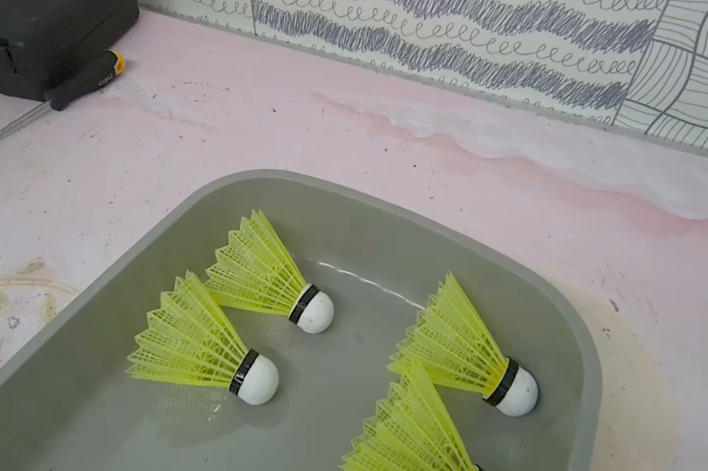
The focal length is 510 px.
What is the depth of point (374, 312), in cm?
33.7
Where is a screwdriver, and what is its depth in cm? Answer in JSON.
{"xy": [102, 69], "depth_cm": 51.7}
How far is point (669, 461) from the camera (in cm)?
27.7
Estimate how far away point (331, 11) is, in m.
0.562
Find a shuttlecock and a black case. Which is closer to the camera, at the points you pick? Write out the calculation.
Shuttlecock: at (449, 338), depth ~ 27.2 cm
Black case: at (7, 16), depth ~ 49.9 cm
Comparison: 27.2 < 49.9
Closer: shuttlecock
